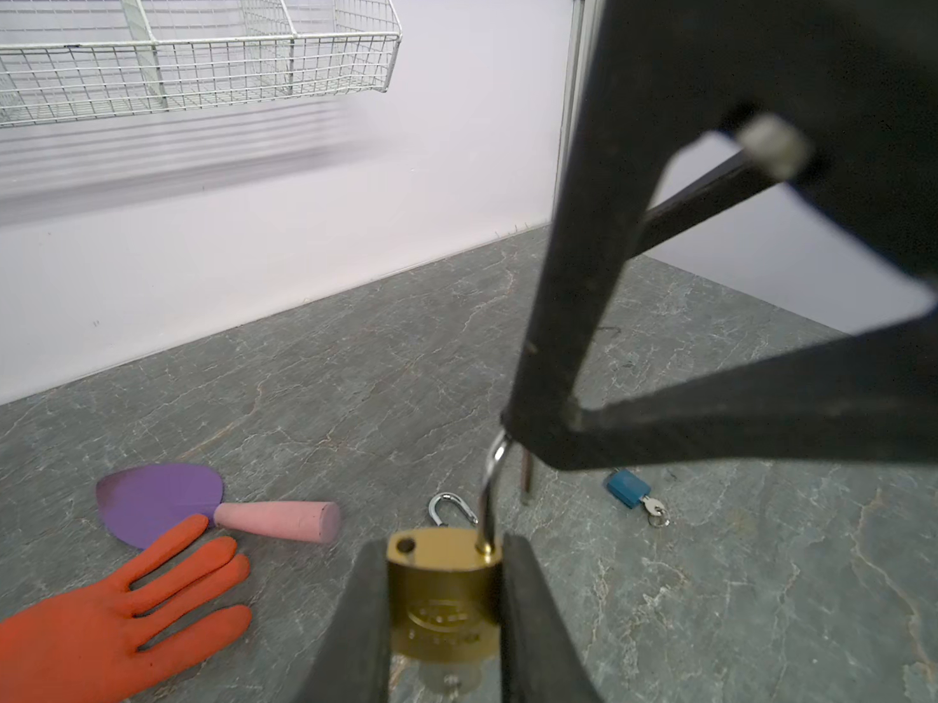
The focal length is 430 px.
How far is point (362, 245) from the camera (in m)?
0.68
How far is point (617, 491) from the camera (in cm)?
34.4
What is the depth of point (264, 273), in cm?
60.8
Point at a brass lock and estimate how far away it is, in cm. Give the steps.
Position in the image: (443, 576)
Opposite edges: (441, 662), (444, 527)
Size in pixels = √((444 - 441)² + (662 - 527)²) = 135 px
Actual size ≈ 2.4 cm
Depth = focal length × actual size / size in pixels = 430 × 2.4 / 135 = 7.6 cm
